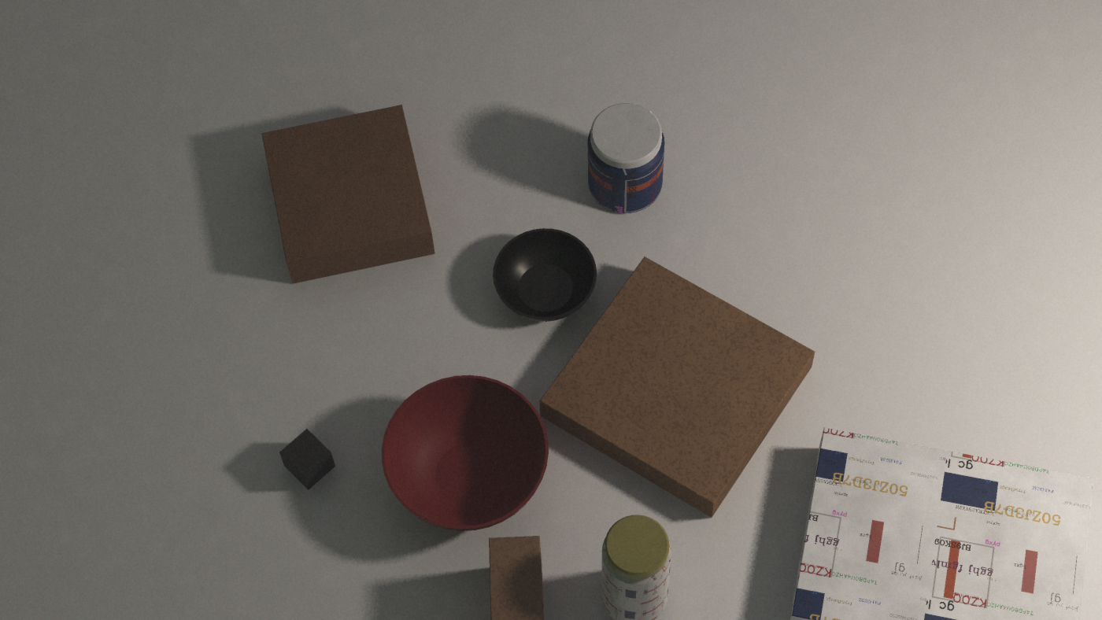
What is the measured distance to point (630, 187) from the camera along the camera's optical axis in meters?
2.143

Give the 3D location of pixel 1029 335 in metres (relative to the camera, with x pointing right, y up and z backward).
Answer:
(0.514, -0.027, -2.118)

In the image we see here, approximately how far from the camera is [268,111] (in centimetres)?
227.2

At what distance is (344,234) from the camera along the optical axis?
213.6 cm

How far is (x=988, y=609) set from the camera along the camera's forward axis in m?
1.921

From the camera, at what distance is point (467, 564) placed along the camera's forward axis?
2.011 m

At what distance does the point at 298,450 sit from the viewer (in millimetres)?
2033

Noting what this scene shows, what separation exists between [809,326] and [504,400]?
1.134 ft

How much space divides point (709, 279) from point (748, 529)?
294 millimetres

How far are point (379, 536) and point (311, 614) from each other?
0.107m

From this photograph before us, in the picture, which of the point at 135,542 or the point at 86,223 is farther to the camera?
the point at 86,223

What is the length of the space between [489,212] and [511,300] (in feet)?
0.403

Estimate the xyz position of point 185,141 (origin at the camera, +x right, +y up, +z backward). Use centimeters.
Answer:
(-41.9, 19.3, -225.6)

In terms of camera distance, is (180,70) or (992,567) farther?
(180,70)

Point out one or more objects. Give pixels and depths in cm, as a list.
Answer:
- jar (635,569): 184.7 cm

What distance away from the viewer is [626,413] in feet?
6.701

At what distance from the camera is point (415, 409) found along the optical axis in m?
2.042
